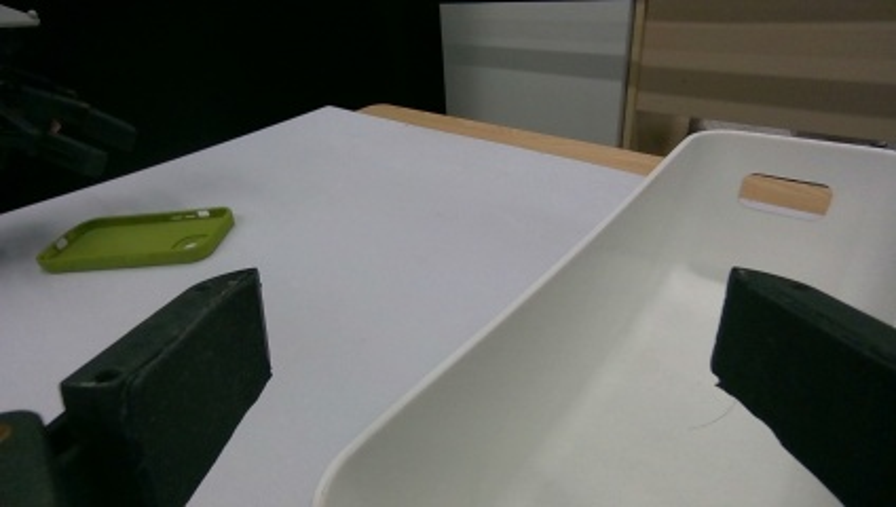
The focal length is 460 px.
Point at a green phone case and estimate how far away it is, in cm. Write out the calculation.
Pixel: (176, 237)
Edge pixels: (48, 248), (227, 232)
Span in the image = sqrt((227 - 48)^2 + (248 - 232)^2) = 180 px
True span ≈ 15.7 cm
Distance = focal length * true span / span in the image = 460 * 15.7 / 180 = 40.1 cm
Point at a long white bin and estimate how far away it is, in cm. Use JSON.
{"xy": [571, 415], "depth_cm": 21.8}
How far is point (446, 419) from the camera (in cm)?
14.0
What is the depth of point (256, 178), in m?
0.517
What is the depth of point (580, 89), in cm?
153.9
